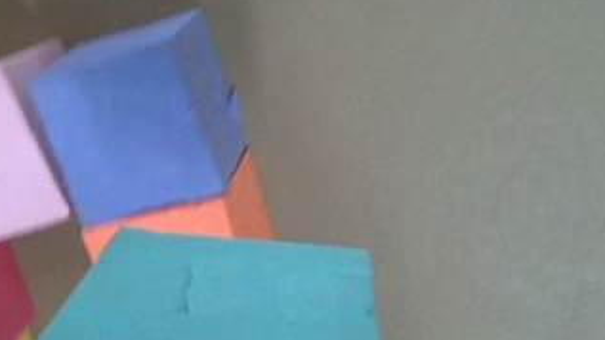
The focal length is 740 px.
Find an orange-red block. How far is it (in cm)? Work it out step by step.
Position in the image: (237, 214)
Opposite edges: (84, 244), (262, 193)
Size in pixels = √((262 - 84)² + (244 - 193)²) = 185 px
Actual size ≈ 8.2 cm
Depth = focal length × actual size / size in pixels = 740 × 8.2 / 185 = 32.8 cm
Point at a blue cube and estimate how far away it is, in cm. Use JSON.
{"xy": [140, 109], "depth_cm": 27.1}
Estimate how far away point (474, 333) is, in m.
0.36
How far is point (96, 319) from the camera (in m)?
0.13
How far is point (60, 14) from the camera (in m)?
0.32
